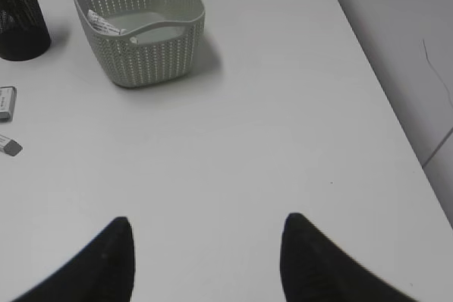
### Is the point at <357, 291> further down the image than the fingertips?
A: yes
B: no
A

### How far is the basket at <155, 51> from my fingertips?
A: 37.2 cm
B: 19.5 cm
A

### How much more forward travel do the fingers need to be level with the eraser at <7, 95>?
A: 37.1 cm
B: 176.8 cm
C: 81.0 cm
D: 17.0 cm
A

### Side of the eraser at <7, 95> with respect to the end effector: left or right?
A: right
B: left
B

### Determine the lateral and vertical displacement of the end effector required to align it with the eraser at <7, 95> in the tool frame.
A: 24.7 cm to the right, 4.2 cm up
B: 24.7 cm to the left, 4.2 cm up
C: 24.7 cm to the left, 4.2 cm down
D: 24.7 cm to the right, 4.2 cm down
C

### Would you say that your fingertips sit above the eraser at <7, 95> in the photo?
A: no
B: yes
A

